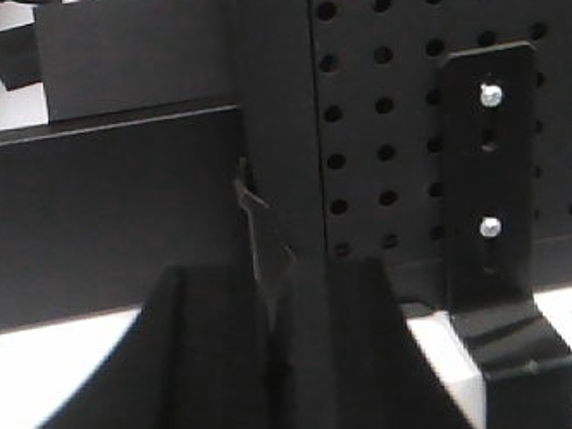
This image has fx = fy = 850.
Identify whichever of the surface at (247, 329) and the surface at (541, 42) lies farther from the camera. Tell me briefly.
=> The surface at (541, 42) is deeper.
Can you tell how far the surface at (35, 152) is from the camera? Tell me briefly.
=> Approximately 27.5cm.
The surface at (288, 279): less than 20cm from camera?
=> yes
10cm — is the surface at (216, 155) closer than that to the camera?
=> no
